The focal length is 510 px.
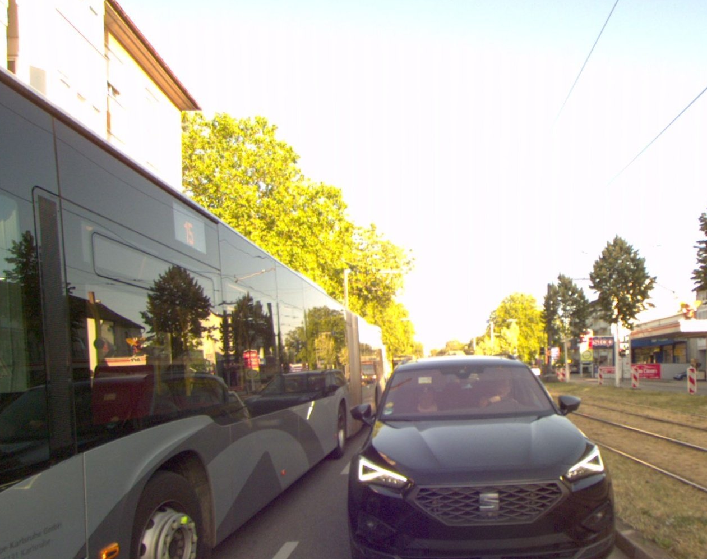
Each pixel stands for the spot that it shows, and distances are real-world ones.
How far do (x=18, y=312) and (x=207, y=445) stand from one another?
1874 mm

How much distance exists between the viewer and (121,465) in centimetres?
276

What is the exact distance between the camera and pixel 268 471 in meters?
4.96

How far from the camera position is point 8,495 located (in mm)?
2045

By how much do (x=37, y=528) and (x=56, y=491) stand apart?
0.16 m

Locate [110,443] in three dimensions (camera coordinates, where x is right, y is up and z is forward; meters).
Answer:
(-1.37, -0.96, 3.04)

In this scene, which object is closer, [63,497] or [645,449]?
[63,497]

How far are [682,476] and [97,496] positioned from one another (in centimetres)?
728

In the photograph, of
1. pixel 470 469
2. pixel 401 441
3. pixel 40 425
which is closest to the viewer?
pixel 40 425

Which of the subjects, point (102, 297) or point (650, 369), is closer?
point (102, 297)

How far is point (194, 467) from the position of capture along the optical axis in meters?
3.55

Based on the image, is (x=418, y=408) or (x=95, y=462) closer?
(x=95, y=462)

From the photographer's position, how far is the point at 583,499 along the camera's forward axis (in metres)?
2.80

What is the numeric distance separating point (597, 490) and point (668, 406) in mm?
16658

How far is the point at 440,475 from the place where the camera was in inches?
122

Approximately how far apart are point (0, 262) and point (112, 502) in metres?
1.24

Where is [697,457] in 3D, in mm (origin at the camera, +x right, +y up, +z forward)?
(5744, -2894, 7396)

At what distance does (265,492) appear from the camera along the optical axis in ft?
15.7

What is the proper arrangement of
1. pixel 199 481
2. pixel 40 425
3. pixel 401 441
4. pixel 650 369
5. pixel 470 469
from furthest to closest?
pixel 650 369 → pixel 401 441 → pixel 199 481 → pixel 470 469 → pixel 40 425

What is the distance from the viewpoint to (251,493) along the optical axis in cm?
442

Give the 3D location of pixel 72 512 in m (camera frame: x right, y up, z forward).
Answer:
(-1.26, -1.07, 2.38)

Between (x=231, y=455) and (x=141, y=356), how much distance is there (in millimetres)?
4020

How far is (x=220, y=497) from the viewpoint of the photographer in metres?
3.82
